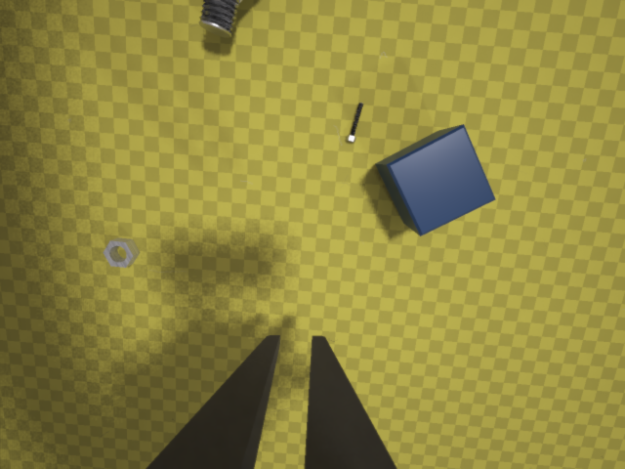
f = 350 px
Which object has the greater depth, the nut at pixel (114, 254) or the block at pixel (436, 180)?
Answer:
The nut.
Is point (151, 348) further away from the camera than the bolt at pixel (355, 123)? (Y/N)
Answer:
Y.
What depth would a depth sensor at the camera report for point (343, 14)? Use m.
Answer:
0.189 m.
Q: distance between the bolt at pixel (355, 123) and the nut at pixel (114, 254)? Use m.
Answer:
0.167 m.
